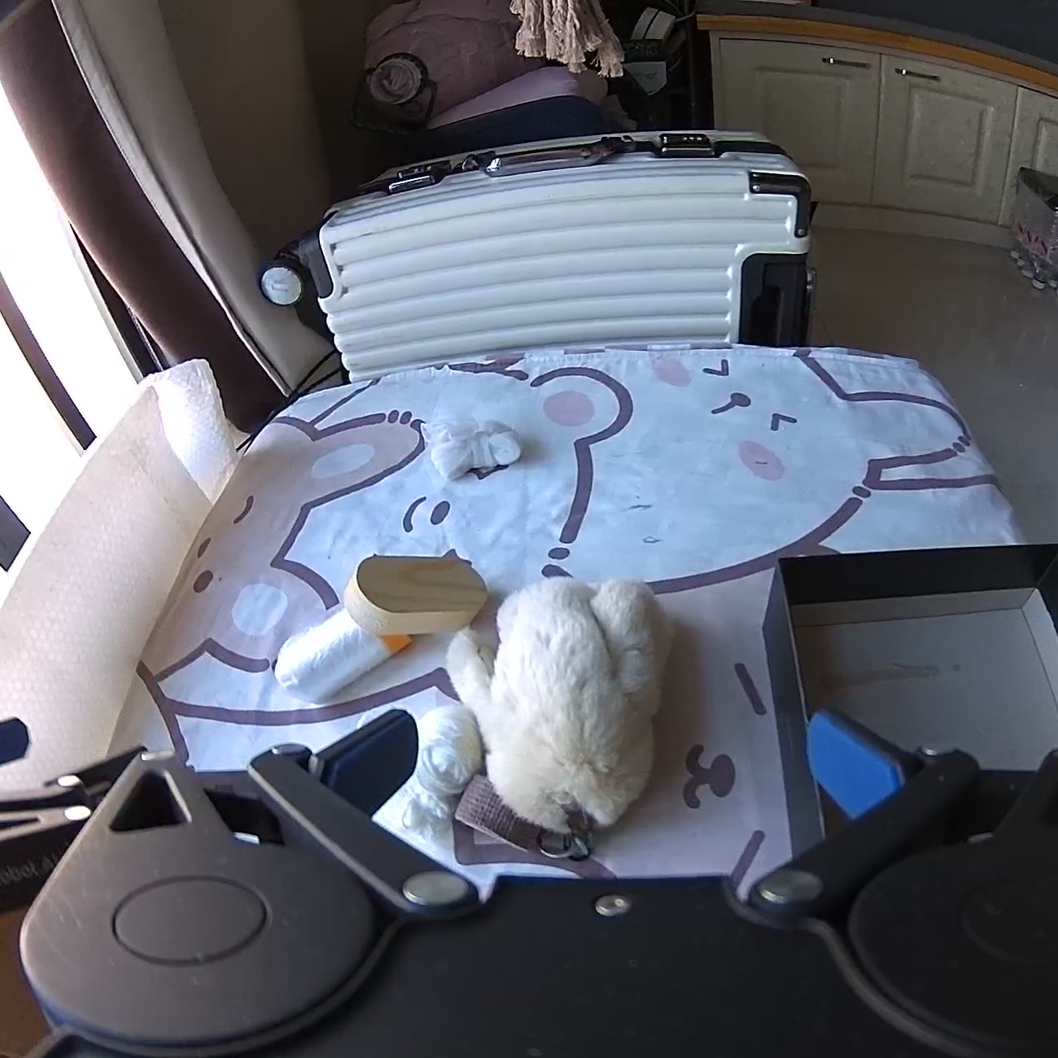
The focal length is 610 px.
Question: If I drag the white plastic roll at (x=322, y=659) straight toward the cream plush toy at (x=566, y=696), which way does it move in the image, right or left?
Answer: right

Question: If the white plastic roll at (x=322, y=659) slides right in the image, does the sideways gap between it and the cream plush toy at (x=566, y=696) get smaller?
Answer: yes

